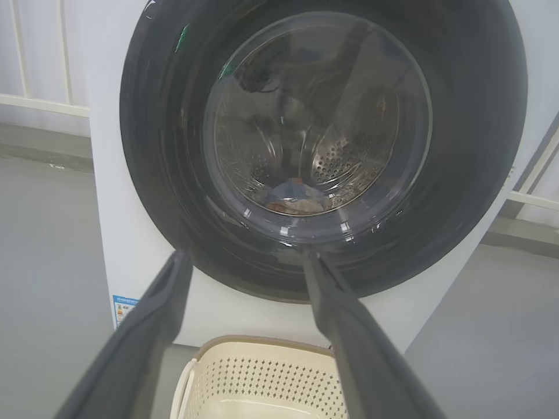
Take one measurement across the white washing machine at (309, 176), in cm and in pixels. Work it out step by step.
Physical size: about 59.9 cm
Opposite edges: (95, 176), (518, 176)
Size in the image = 518 - 95 = 423 px
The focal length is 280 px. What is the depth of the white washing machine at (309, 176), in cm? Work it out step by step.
Distance from the camera = focal length * physical size / size in the image = 280 * 59.9 / 423 = 39.7 cm
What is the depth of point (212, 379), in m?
0.51
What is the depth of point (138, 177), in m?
0.37
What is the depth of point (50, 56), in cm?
106.8
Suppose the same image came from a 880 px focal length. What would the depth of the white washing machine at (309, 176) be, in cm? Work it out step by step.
Distance from the camera = focal length * physical size / size in the image = 880 * 59.9 / 423 = 124.6 cm
